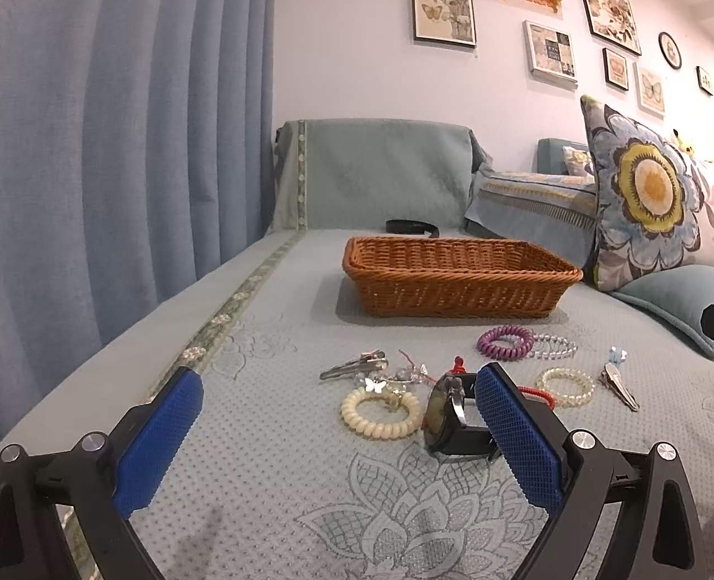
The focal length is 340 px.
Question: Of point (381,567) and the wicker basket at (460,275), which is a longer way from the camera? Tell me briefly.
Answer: That would be the wicker basket at (460,275).

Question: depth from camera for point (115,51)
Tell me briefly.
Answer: Roughly 13.5 inches.

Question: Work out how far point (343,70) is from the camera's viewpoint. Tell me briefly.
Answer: Its depth is about 50.7 inches.

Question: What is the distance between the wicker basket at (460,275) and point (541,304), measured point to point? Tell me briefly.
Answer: That's roughly 4.8 inches.

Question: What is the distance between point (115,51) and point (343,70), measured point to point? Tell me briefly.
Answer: About 45.7 inches, straight-line.

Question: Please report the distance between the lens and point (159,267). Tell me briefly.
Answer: It's about 25.0 inches away.

